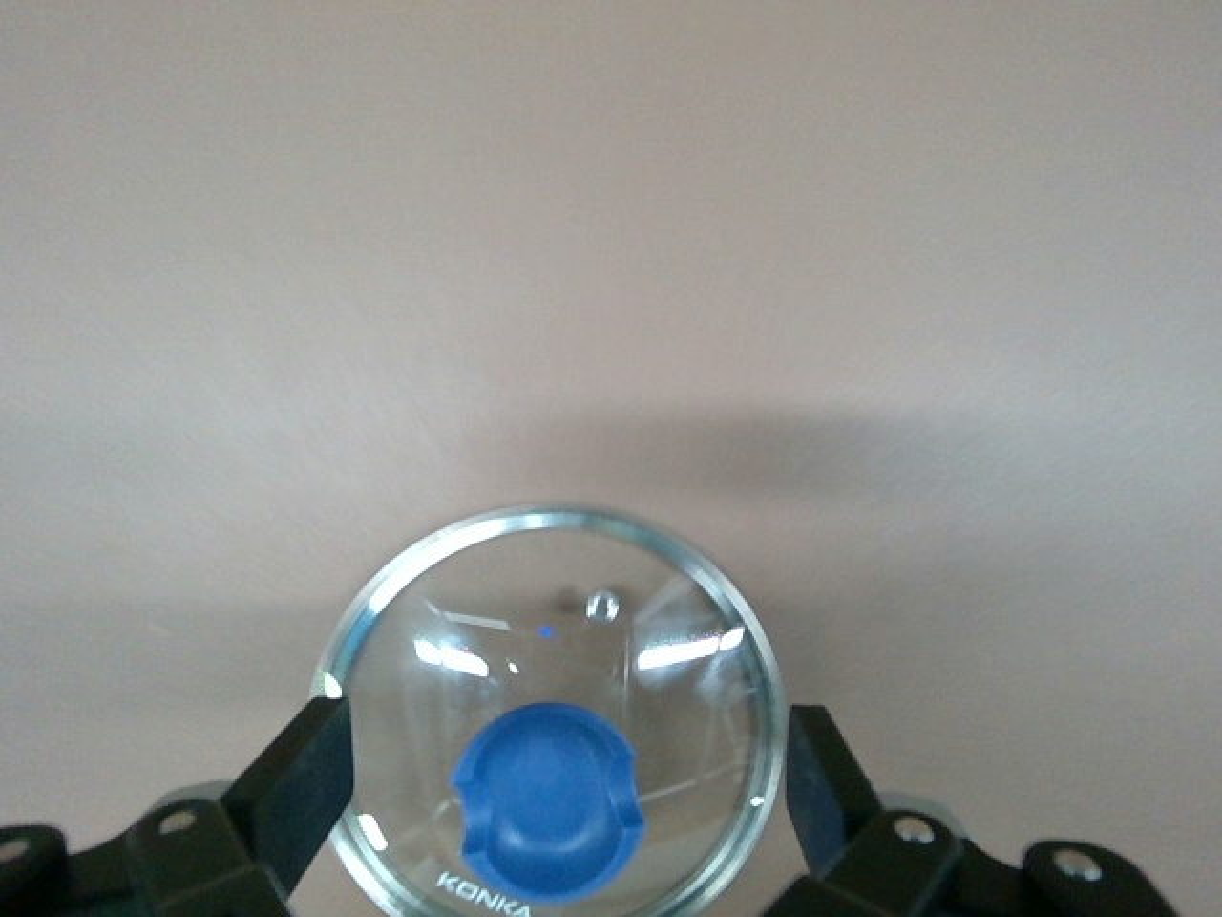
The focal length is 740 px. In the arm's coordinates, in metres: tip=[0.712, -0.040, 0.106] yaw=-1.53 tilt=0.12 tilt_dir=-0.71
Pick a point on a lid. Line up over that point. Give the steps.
Lid: at (558, 679)
Spot straight below the gripper: (566, 636)
Gap right in the image ≈ -0.003 m
Gap up in the image ≈ -0.016 m
Image right, in the arm's axes = (cos(yaw), sin(yaw)) = (cos(-1.53), sin(-1.53)) = (0.041, -0.999)
Image up, in the arm's axes = (-sin(yaw), cos(yaw)) = (0.999, 0.041)
Move = gap right · image right + gap up · image up = -0.003 · (0.041, -0.999) + (-0.016) · (0.999, 0.041) = (-0.016, 0.002) m
Target = tip + move = (0.712, -0.040) + (-0.016, 0.002) = (0.696, -0.038) m
Distance to move = √((-0.016)² + 0.002²) = 0.016 m
Lined up before the move (within 0.02 m)? 0.016 < 0.02, so yes
